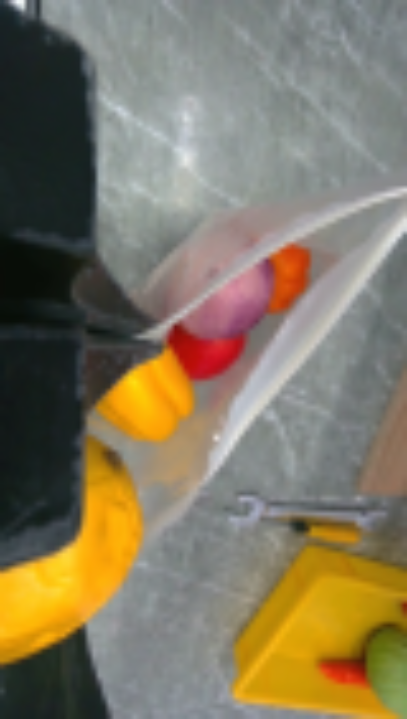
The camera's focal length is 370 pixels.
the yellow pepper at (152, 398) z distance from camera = 25.3 cm
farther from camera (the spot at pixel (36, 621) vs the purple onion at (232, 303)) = the purple onion at (232, 303)
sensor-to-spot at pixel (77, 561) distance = 9.3 cm
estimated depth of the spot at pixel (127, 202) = 31.2 cm
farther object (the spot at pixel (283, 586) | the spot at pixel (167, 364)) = the spot at pixel (283, 586)
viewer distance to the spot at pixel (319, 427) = 42.5 cm
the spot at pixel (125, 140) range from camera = 29.5 cm
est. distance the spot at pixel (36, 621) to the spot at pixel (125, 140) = 31.8 cm
